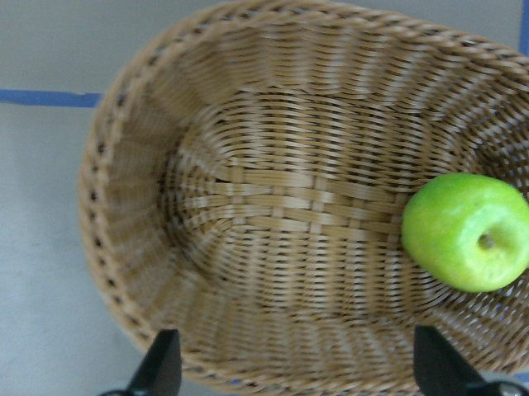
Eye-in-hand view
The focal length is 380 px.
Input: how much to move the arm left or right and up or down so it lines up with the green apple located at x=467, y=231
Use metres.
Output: 0.116 m to the right and 0.027 m up, then it's aligned.
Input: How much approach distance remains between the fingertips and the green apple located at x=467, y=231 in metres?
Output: That'd be 0.088 m.
